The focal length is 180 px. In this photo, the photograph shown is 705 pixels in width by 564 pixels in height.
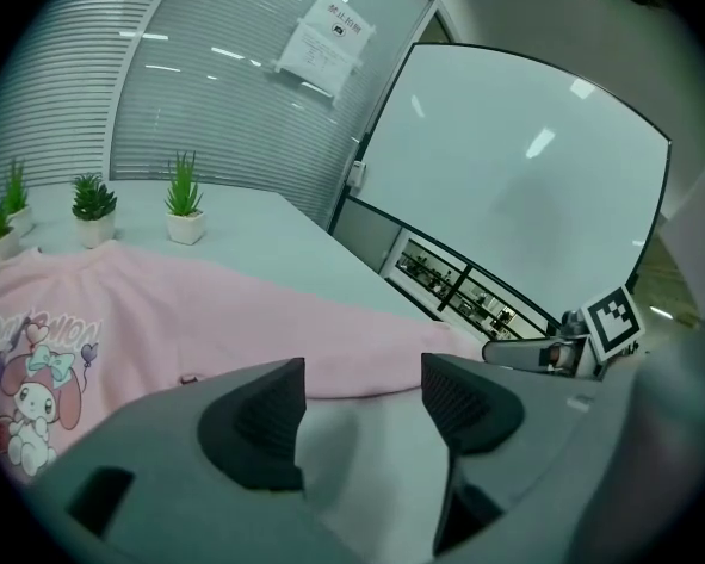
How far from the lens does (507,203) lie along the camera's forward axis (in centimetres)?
44.5

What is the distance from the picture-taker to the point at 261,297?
209 millimetres

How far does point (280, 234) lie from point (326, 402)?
0.339 m

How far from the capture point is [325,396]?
5.61 inches

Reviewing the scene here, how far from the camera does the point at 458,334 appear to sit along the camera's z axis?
0.276 metres

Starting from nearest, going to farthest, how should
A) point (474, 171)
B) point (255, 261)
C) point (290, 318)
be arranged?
1. point (290, 318)
2. point (255, 261)
3. point (474, 171)

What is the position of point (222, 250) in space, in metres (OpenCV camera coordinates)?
(-0.205, -0.046, 0.248)

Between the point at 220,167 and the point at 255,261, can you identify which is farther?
the point at 220,167

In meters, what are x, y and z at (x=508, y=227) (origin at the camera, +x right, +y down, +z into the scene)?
(0.514, -0.175, 0.460)

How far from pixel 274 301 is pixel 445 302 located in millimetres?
1925

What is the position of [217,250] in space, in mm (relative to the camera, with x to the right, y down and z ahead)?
(-210, -46, 242)

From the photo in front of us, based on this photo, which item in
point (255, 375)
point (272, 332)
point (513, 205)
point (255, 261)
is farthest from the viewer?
point (513, 205)

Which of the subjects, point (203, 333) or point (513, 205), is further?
point (513, 205)

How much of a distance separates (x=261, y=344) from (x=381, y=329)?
0.493 ft

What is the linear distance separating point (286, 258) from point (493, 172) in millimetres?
689

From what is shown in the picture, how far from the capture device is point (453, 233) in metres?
0.580

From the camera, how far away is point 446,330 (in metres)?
0.281

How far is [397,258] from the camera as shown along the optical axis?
1995 millimetres

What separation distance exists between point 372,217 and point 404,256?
33.94 inches

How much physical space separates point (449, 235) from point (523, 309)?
5.247 feet

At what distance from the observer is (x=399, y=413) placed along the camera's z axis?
0.150 m

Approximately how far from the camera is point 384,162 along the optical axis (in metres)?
0.681
